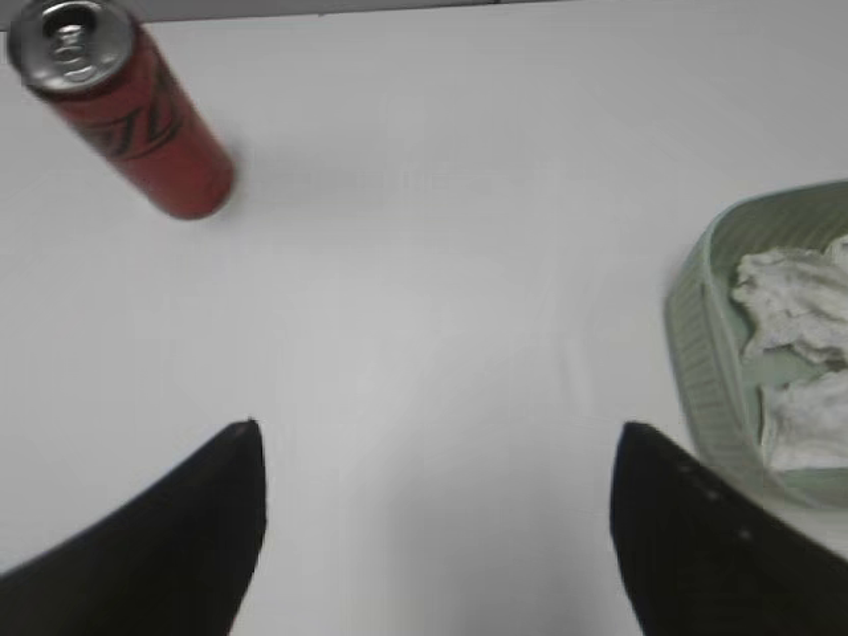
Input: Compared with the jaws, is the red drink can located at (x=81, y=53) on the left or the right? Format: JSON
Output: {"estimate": "left"}
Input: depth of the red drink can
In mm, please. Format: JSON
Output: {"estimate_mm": 258}
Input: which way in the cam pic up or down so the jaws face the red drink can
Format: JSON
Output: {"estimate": "up"}
